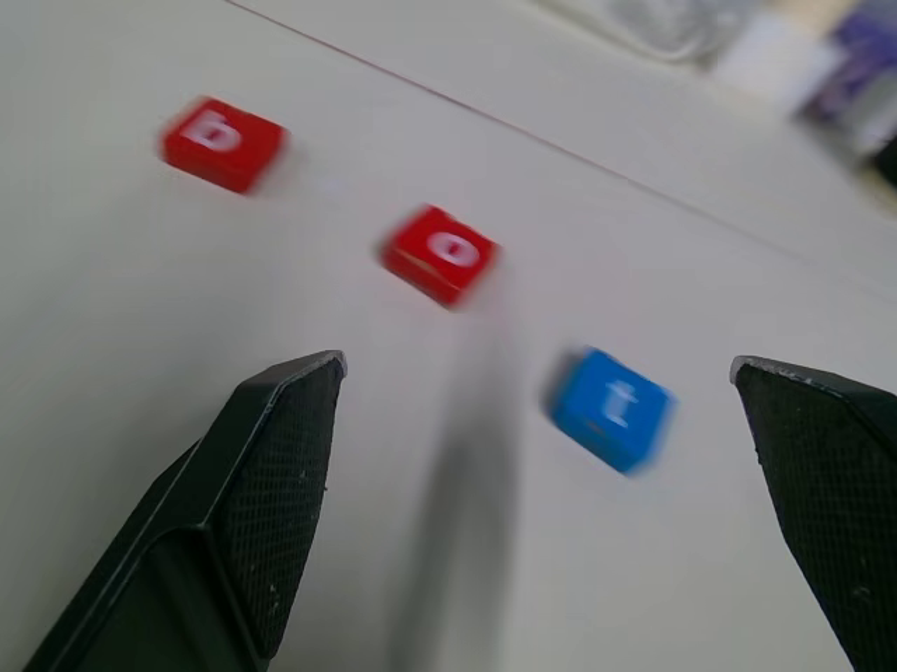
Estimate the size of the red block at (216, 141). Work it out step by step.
Physical span ≈ 3.4 cm
Endpoints: (172, 123), (269, 164)
Span in pixels = √((269 - 172)² + (164 - 123)²) = 105 px
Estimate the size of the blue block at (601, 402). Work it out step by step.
Physical span ≈ 3.0 cm
Endpoints: (568, 380), (656, 440)
Span in pixels = √((656 - 568)² + (440 - 380)²) = 107 px
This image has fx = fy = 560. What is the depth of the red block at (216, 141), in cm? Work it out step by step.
Depth = focal length × physical span / span in pixels = 560 × 3.4 / 105 = 18.1 cm
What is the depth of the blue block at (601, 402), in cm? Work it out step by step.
Depth = focal length × physical span / span in pixels = 560 × 3.0 / 107 = 15.7 cm
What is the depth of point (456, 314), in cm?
18.7
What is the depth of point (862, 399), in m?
0.071
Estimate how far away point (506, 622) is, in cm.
12.7
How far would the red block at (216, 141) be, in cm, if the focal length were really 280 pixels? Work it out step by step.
Depth = focal length × physical span / span in pixels = 280 × 3.4 / 105 = 9.1 cm
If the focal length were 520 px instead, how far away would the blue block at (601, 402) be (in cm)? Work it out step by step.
Depth = focal length × physical span / span in pixels = 520 × 3.0 / 107 = 14.6 cm
